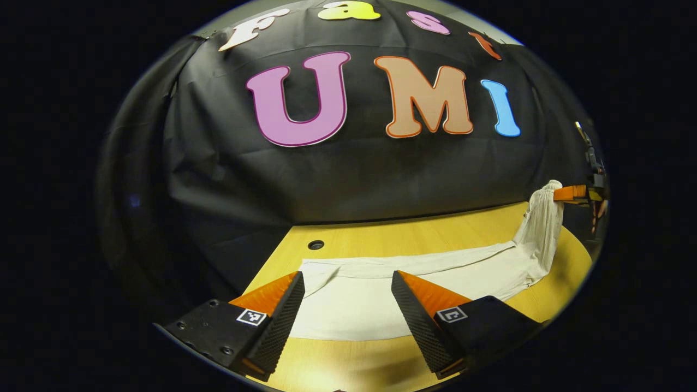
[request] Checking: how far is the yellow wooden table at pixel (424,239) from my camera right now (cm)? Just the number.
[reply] 48.3
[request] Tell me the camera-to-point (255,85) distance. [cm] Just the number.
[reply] 35.6
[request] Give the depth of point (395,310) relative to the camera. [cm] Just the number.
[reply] 25.3
